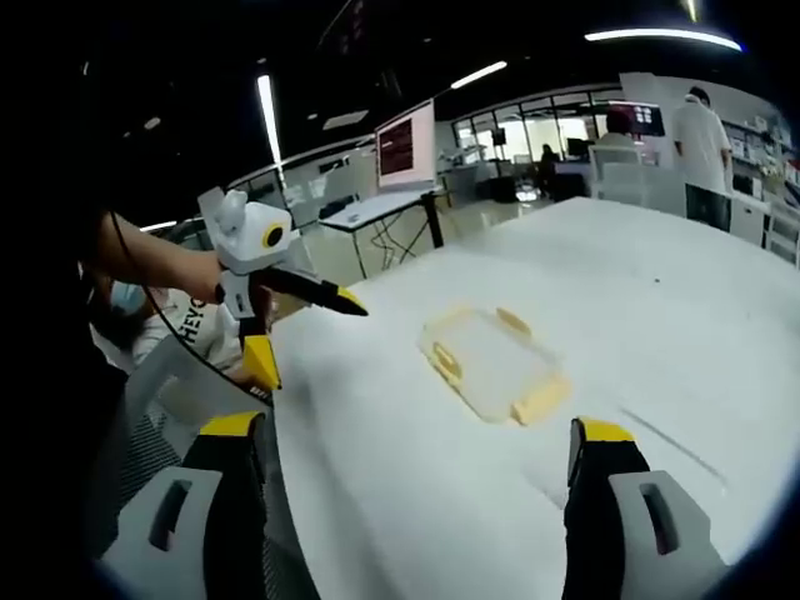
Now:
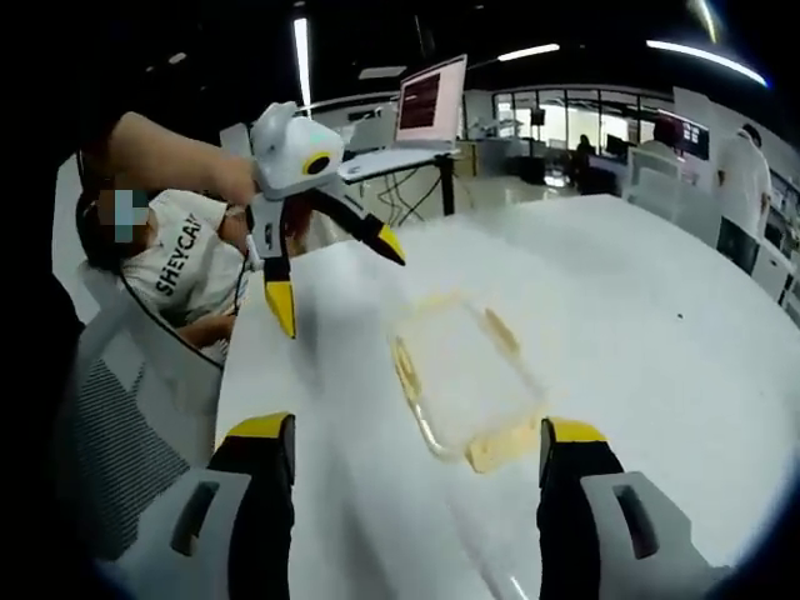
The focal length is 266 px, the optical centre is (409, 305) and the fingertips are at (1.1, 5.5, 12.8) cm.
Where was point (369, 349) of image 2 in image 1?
[406, 360]
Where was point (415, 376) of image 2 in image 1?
[457, 365]
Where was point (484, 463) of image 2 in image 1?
[528, 415]
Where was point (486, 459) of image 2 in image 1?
[529, 412]
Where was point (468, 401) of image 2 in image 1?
[500, 378]
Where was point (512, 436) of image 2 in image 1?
[545, 391]
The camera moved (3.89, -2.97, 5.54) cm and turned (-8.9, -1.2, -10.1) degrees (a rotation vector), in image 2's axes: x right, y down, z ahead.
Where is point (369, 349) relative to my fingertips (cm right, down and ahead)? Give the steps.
Match in image 1: (406, 360)
Lens distortion: small
Corrected for the turn = (406, 360) rotated by (8.9, 1.2, 10.1) degrees = (406, 317)
Parallax in x = 406 - 369 = 37 px
Pixels from centre = 406 - 409 = -3 px
Depth = (focal length × move right - pixels from centre × move ahead) / parallax = (266 × 3.89 - (-3) × 5.54) / 37 = (1034.74 - (-16.62)) / 37 = 1051.36 / 37 = 28.4 cm
Right of the camera ≈ -4.4 cm
Down from the camera ≈ 4.8 cm
From the fingertips = (right, down, depth) - fingertips = (-4.4, 4.8, 28.4) - (1.1, 5.5, 12.8) = (-5.5, -0.7, 15.6) cm
Would the fingertips close on that exact spot? no
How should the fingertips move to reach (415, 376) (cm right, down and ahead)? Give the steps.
Match in image 1: (457, 365)
Lens distortion: small
Corrected for the turn = (457, 365) rotated by (8.9, 1.2, 10.1) degrees = (454, 331)
Parallax in y = 331 - 376 = -45 px
Pixels from centre = 331 - 305 = 26 px
Depth = (focal length × move down - pixels from centre × move ahead) / parallax = (266 × (-2.97) - 26 × 5.54) / (-45) = (-790.02 - 144.04) / (-45) = -934.06 / (-45) = 20.8 cm
Right of the camera ≈ 0.5 cm
Down from the camera ≈ 5.8 cm
From the fingertips = (right, down, depth) - fingertips = (0.5, 5.8, 20.8) - (1.1, 5.5, 12.8) = (-0.6, 0.3, 8.0) cm
Would the fingertips close on that exact spot? no
